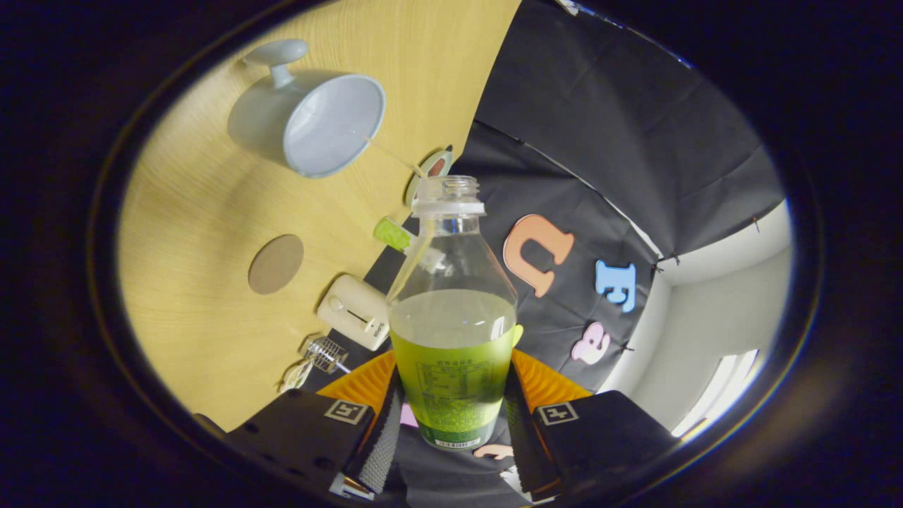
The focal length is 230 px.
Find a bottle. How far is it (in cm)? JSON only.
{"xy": [453, 302], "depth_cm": 9.6}
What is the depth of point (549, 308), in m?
0.893
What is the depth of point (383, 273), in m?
0.743
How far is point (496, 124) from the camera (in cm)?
80.1
